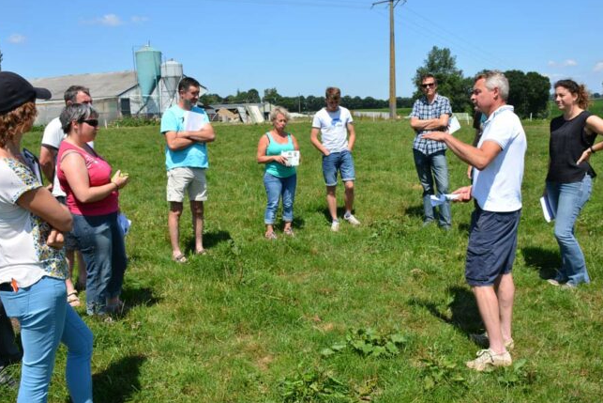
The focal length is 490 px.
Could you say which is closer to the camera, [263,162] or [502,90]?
[502,90]

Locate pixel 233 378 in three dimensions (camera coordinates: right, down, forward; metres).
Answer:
(-0.53, 1.39, 3.90)

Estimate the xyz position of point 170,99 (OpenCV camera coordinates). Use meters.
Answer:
(-12.98, -10.11, 49.17)

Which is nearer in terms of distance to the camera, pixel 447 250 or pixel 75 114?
pixel 75 114

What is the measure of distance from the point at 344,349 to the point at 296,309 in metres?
0.95

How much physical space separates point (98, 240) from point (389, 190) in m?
7.11

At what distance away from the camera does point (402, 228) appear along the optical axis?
746 cm

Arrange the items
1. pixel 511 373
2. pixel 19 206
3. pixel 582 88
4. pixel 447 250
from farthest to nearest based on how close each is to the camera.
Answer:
1. pixel 447 250
2. pixel 582 88
3. pixel 511 373
4. pixel 19 206

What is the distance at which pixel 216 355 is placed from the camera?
4265 millimetres

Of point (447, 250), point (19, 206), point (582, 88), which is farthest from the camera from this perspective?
point (447, 250)

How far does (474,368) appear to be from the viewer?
3922 mm

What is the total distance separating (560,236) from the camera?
17.9 feet

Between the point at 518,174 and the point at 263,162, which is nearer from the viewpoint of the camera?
the point at 518,174

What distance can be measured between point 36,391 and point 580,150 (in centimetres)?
550

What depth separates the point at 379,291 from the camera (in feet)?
18.0

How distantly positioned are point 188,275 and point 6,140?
345 centimetres

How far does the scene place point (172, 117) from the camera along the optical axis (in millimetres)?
6079

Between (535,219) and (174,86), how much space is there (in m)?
46.3

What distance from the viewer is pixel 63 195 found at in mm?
5099

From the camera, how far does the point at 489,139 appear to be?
373 centimetres

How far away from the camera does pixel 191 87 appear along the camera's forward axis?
19.9 ft

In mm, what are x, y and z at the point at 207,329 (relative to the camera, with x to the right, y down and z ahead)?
(-883, 1201, 4678)

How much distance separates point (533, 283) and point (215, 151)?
1176 centimetres
